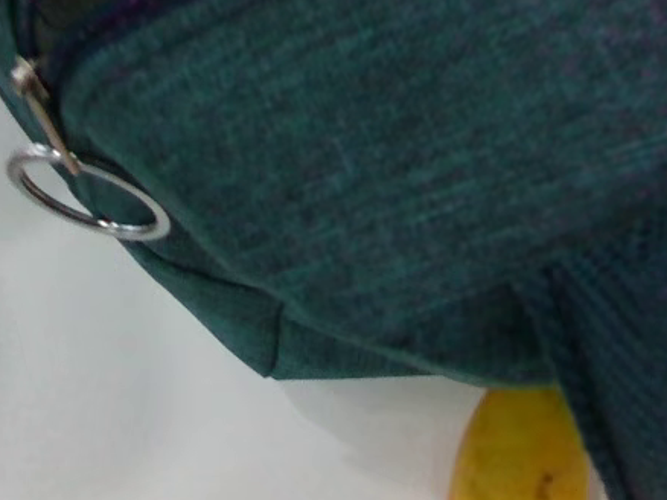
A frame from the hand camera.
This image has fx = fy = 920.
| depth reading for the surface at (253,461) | 25.7 centimetres |
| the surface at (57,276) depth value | 27.8 centimetres |
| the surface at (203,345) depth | 26.7 centimetres |
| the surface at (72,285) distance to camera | 27.7 centimetres |
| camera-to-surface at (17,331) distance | 27.6 centimetres |
